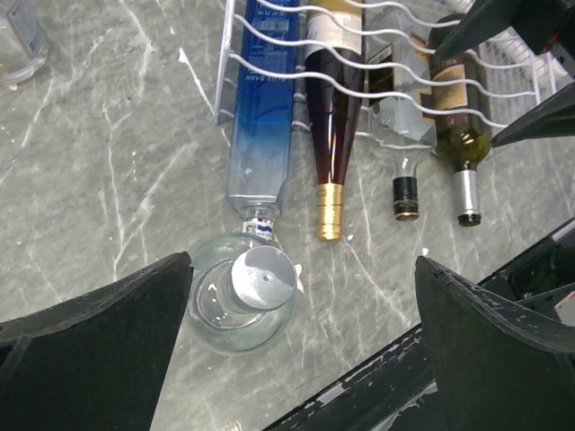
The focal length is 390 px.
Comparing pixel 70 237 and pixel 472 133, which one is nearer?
pixel 70 237

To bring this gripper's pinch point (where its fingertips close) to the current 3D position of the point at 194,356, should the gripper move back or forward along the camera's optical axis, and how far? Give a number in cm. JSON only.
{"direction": "forward", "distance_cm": 25.0}

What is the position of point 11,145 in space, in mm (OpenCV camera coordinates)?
(-274, -69, 407)

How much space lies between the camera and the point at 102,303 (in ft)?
0.32

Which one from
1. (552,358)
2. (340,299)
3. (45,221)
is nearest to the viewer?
(552,358)

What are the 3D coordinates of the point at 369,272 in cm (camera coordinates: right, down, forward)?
(10.1, 7.0, 46.8)

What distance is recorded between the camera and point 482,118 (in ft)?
1.45

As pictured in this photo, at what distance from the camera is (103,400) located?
0.09 m

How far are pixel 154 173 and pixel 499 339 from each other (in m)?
0.41

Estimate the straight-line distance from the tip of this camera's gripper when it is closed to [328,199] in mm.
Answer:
290

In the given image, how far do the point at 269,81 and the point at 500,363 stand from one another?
38.3 centimetres

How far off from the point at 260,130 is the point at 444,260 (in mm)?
294

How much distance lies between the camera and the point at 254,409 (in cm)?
40.0

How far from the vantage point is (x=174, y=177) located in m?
0.44

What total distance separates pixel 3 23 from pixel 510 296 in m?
0.69

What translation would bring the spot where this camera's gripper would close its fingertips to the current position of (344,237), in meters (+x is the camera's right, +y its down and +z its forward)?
(0.065, 0.009, 0.322)

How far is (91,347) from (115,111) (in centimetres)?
40.8

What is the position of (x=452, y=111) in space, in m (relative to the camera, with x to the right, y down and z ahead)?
(0.191, -0.120, 0.434)

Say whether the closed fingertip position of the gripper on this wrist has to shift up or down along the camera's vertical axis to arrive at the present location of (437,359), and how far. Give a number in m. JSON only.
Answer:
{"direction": "down", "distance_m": 0.026}

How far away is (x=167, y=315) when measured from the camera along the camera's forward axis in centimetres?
13.0

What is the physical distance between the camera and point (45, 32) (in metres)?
0.44

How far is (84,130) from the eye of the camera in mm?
428

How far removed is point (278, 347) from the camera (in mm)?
421

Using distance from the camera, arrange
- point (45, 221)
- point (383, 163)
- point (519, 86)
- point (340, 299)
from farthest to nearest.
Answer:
point (519, 86)
point (383, 163)
point (340, 299)
point (45, 221)

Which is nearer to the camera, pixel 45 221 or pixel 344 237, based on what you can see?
pixel 45 221

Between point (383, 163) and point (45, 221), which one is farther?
point (383, 163)

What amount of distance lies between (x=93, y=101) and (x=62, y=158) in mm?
73
